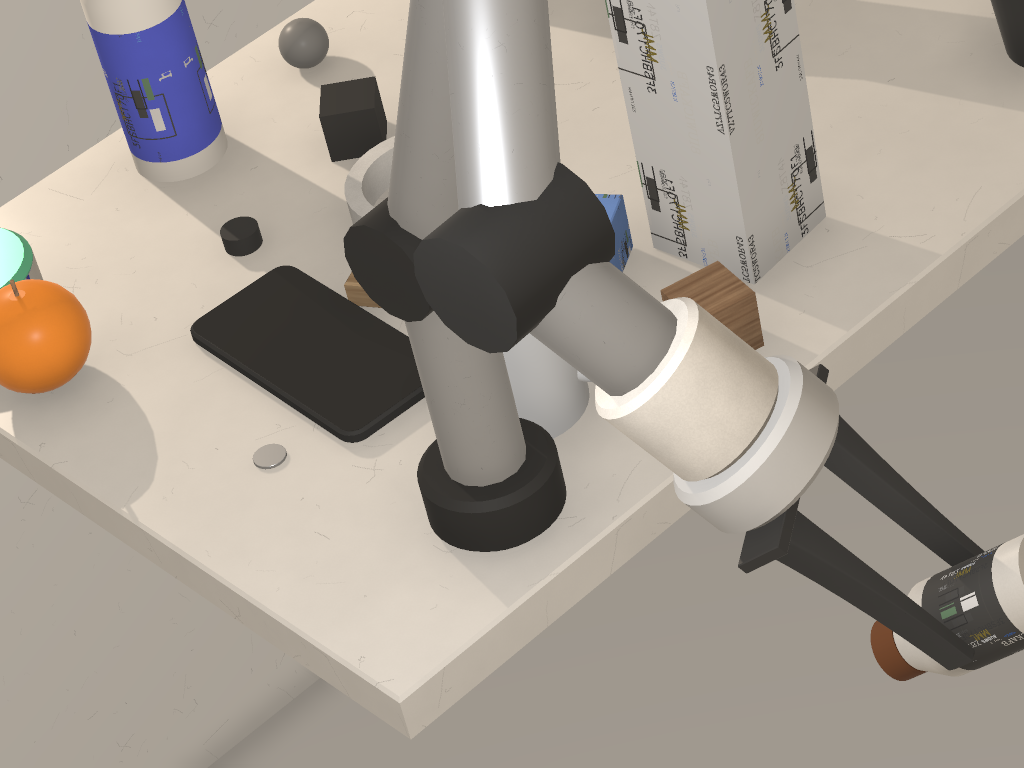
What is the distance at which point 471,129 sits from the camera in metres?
1.151

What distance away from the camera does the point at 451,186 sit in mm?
1325

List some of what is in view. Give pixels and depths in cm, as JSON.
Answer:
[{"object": "coin", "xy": [269, 456], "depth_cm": 156.4}, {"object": "bottle", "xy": [965, 609], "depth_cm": 124.1}]

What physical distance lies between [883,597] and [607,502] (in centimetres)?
29.1

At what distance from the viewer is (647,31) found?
152.8 centimetres

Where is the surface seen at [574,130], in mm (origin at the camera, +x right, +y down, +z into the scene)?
(37, -151, 1743)

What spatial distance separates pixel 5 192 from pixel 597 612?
2.463 feet

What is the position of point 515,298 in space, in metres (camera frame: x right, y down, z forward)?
(0.001, -0.033, 1.132)

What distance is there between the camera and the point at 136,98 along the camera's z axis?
174.3cm

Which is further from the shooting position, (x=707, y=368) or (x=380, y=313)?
(x=380, y=313)

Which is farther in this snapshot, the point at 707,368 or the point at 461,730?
the point at 461,730

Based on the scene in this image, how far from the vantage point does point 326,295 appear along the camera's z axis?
1.652 meters

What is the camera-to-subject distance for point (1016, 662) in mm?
2561

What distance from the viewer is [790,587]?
8.801 feet

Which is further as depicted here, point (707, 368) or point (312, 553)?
point (312, 553)

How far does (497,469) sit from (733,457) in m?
0.292

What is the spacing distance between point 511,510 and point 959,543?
27.1 cm

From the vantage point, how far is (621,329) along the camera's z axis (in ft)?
3.818
